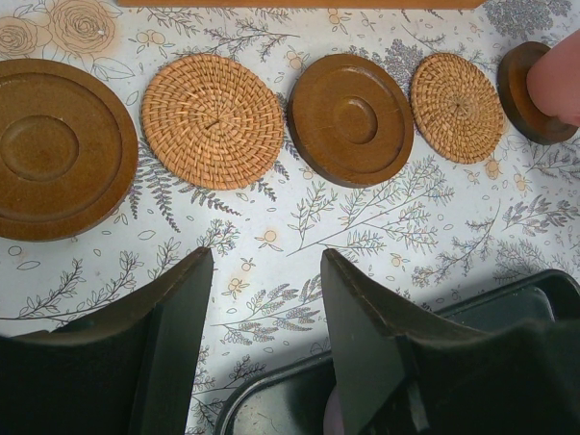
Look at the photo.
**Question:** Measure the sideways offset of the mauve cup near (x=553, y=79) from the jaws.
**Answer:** Compared with the fingertips, the mauve cup near (x=553, y=79) sits off to the side by 10.4 inches right.

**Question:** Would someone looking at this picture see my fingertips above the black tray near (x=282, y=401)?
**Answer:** Yes.

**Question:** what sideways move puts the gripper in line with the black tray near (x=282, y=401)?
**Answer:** The side-to-side move that centers the gripper on the black tray is 0.3 inches right.

